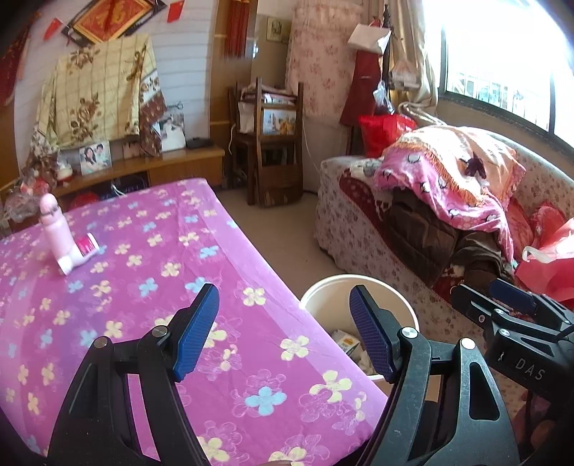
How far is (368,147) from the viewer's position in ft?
3.224

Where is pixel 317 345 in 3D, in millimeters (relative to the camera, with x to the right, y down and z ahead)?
(44, 147, 265)

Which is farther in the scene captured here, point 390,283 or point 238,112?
point 238,112

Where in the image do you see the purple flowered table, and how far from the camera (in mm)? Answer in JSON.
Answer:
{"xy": [143, 286], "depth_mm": 319}

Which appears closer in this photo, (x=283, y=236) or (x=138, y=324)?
(x=138, y=324)

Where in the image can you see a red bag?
[549, 261]

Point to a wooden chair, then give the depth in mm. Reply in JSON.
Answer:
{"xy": [276, 143], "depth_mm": 1457}

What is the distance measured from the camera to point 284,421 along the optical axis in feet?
0.572

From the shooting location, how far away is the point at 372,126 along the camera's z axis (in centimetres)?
93.1

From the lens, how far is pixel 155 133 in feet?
4.004

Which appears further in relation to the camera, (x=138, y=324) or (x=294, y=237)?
(x=294, y=237)

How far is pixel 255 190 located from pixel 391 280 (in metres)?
1.115

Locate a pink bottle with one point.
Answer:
[53,229]

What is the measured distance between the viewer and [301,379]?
0.222 meters

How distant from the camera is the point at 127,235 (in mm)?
439

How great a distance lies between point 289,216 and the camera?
1487mm

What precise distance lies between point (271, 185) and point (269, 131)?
14.99 inches

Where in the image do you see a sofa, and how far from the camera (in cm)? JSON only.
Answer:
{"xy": [358, 214], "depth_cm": 82.9}

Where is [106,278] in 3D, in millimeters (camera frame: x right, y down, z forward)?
(-341, 85, 317)

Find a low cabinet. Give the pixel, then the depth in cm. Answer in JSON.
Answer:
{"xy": [172, 168], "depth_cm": 127.8}

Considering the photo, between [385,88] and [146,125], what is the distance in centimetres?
151.1

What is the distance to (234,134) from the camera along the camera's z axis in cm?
159.0

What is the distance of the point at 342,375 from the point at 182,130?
5.797ft
